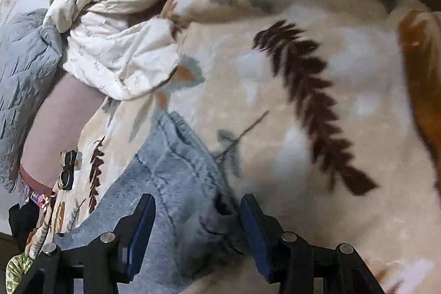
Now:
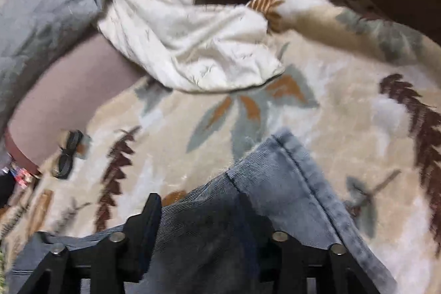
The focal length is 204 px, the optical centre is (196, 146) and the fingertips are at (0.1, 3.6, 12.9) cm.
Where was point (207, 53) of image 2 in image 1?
[134, 67]
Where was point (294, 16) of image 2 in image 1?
[186, 11]
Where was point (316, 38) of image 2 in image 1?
[210, 21]
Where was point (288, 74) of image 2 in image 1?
[181, 64]
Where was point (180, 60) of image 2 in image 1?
[122, 77]
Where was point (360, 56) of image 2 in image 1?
[243, 20]
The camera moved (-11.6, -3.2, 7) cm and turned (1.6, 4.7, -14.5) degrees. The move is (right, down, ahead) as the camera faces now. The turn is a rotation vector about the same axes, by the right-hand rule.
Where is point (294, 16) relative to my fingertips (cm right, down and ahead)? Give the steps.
In image 1: (186, 11)
Lens distortion: too large to triangulate
Depth by eye ≈ 20.7 cm
Right of the camera ≈ 13.1 cm
Down from the camera ≈ -17.3 cm
From the fingertips = (right, down, depth) - fingertips = (13.1, -17.3, 20.7) - (0.1, 3.6, 12.9) = (13.0, -20.9, 7.8) cm
Is that point where the fingertips would close? no
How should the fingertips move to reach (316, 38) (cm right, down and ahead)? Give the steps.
In image 1: (210, 21)
Lens distortion: too large to triangulate
Depth by eye ≈ 20.5 cm
Right of the camera ≈ 15.8 cm
Down from the camera ≈ -14.1 cm
From the fingertips = (right, down, depth) - fingertips = (15.8, -14.1, 20.5) - (0.1, 3.6, 12.9) = (15.7, -17.7, 7.6) cm
Is that point where the fingertips would close? no
